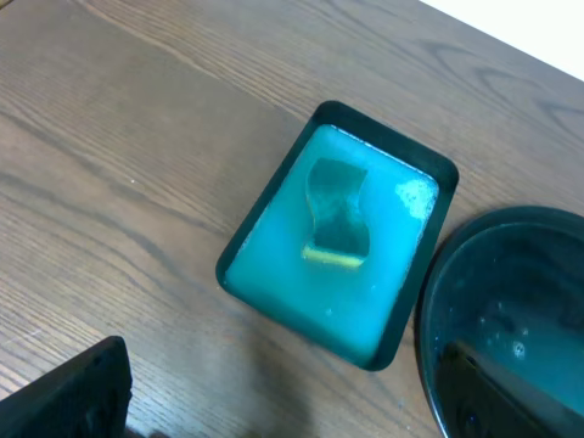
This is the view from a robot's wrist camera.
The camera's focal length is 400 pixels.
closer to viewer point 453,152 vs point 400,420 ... Point 400,420.
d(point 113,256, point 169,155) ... 13 cm.
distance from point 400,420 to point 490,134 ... 41 cm.
